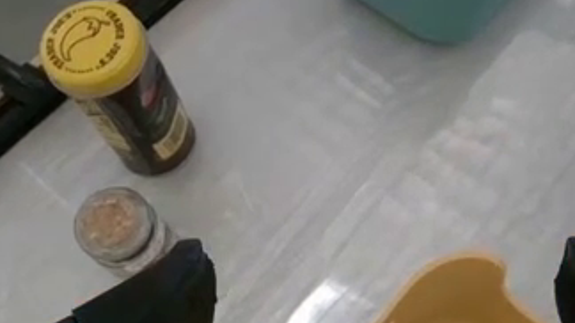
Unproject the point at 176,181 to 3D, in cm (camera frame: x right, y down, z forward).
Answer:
(-6.9, 1.3, 36.7)

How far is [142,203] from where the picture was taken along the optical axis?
0.308 meters

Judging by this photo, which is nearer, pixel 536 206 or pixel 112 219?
pixel 112 219

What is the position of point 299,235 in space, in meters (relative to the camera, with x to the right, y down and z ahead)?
(0.007, 0.044, 0.344)

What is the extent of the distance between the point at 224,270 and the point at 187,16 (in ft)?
0.625

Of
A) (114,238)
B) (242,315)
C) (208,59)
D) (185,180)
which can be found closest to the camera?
(114,238)

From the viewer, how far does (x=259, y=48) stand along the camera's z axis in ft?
1.328

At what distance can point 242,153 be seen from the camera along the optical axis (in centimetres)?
37.1

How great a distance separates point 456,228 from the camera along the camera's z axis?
336 millimetres

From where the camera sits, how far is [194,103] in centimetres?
39.0

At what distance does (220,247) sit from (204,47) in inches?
5.78

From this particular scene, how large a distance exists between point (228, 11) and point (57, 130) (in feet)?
0.469

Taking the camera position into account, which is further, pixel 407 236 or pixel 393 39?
pixel 393 39

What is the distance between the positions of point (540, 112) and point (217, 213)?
0.217 meters

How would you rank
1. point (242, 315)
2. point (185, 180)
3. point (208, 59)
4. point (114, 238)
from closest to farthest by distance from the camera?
point (114, 238) → point (242, 315) → point (185, 180) → point (208, 59)

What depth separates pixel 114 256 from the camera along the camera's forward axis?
0.979 feet

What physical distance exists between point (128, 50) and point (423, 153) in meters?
0.186

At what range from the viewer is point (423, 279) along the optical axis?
0.814 feet

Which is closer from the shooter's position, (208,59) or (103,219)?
(103,219)

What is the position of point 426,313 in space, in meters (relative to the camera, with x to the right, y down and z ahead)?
(0.070, 0.076, 0.282)

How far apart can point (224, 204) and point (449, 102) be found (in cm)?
16.0

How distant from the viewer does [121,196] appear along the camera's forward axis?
304 mm

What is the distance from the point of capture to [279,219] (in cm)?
35.0
